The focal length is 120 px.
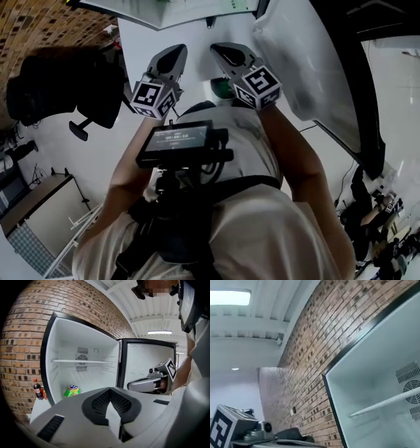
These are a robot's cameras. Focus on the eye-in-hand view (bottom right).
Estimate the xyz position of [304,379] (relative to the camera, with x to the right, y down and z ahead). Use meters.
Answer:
(-0.133, 0.200, 1.590)

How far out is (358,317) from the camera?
98.6 cm

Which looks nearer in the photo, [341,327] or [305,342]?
[341,327]

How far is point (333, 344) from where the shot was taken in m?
1.20

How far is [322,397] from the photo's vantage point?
49.53 inches

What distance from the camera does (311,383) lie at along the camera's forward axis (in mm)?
1447

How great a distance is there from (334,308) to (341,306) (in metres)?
0.10

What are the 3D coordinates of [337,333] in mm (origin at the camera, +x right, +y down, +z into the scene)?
(208, -295, 1163)

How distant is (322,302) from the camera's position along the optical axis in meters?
1.46

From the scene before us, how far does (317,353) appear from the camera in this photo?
1414 millimetres

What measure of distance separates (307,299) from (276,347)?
1.00 metres

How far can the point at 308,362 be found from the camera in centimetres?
154.7

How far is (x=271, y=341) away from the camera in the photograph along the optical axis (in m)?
2.31

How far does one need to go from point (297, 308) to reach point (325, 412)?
1.58 meters

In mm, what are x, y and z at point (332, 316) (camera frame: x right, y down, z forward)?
(155, -500, 1280)

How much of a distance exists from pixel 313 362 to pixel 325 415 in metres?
0.62

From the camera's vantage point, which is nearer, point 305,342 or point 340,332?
point 340,332

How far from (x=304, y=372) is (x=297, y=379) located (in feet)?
0.71

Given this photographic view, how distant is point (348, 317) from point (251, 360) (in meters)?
1.93

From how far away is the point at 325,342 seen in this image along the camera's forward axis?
4.316 ft
